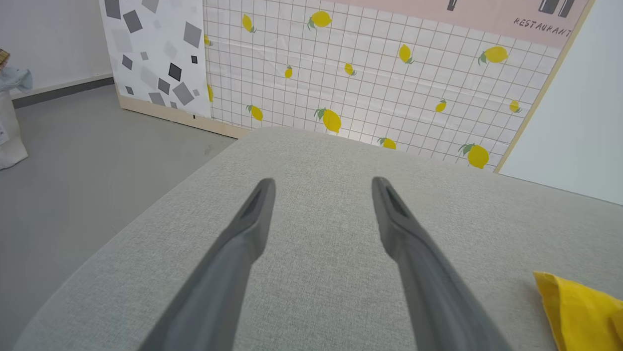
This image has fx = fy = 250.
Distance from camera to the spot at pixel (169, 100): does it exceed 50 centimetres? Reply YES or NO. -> YES
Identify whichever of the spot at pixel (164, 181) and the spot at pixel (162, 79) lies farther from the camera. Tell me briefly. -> The spot at pixel (162, 79), by depth.
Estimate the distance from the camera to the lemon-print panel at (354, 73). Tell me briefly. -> Around 88.8 centimetres.
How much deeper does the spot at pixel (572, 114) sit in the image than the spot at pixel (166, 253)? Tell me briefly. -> Something like 65.7 centimetres.
